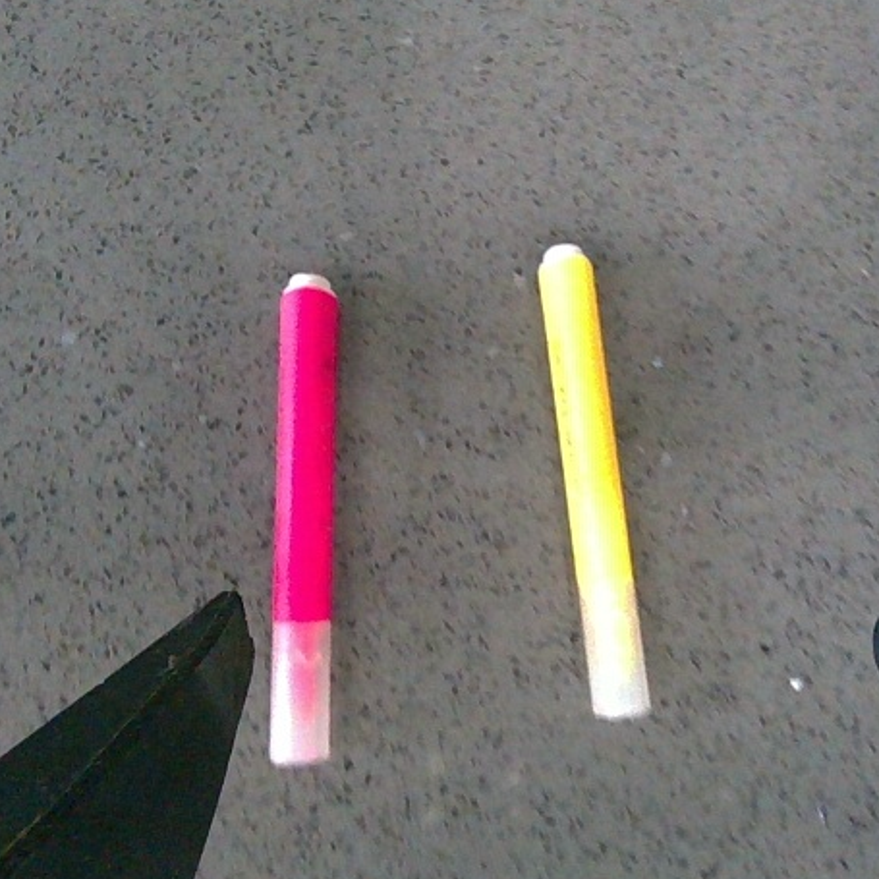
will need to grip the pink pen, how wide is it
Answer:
~15 mm
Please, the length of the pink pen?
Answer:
~131 mm
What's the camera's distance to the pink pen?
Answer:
~211 mm
